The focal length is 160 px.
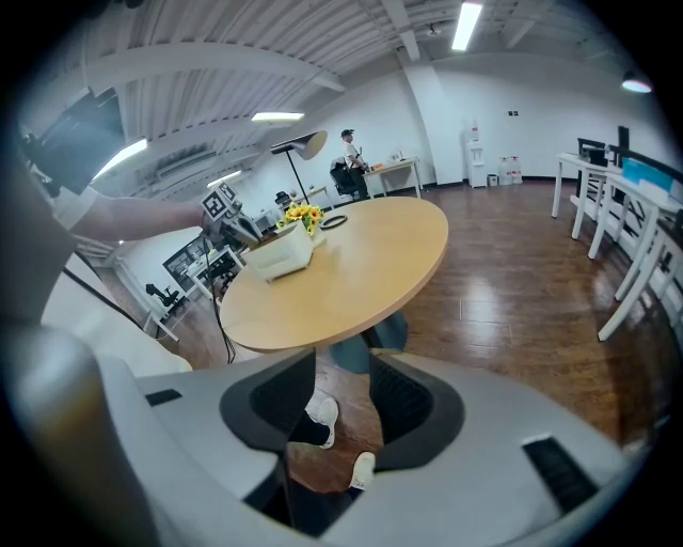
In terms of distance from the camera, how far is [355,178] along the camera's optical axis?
2.976m

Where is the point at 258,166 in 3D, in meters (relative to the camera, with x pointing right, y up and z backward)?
(-2.679, 3.326, -4.264)

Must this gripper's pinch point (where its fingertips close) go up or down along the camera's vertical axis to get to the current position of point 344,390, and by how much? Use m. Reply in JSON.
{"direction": "down", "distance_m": 0.629}

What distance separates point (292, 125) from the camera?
321.4 cm

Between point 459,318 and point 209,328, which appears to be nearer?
point 459,318

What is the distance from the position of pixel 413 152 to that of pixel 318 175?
2388 mm

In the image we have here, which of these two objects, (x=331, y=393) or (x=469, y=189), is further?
(x=469, y=189)

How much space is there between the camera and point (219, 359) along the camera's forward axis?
1346 millimetres

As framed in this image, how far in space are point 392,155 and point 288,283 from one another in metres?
3.753

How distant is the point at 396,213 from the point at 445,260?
0.985 metres

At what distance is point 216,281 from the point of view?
3261 millimetres

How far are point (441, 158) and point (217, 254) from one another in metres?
4.434

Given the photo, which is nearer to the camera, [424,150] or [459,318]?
[459,318]

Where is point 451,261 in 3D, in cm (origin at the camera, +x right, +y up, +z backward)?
(94.5, 8.2, -124.4)

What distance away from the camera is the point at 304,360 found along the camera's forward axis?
0.092 metres

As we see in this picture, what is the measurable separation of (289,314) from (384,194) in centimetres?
387.8

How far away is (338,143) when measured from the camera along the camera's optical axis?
3.203m

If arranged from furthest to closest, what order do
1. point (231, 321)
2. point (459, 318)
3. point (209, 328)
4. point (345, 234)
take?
1. point (209, 328)
2. point (459, 318)
3. point (345, 234)
4. point (231, 321)

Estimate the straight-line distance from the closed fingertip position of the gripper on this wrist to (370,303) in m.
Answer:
0.195

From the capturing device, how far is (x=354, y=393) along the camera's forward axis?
2.485 ft

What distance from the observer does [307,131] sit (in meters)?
3.232

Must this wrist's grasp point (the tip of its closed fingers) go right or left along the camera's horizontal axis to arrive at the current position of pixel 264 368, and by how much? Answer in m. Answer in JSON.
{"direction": "left", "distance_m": 0.035}

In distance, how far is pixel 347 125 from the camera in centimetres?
287.6

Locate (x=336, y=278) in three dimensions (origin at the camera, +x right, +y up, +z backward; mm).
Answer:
(-16, -19, -400)

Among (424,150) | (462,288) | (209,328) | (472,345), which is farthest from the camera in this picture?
(424,150)

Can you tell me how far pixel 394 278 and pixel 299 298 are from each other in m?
0.232

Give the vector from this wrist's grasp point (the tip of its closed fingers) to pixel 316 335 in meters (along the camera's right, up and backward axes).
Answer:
(-0.041, -0.065, -0.171)
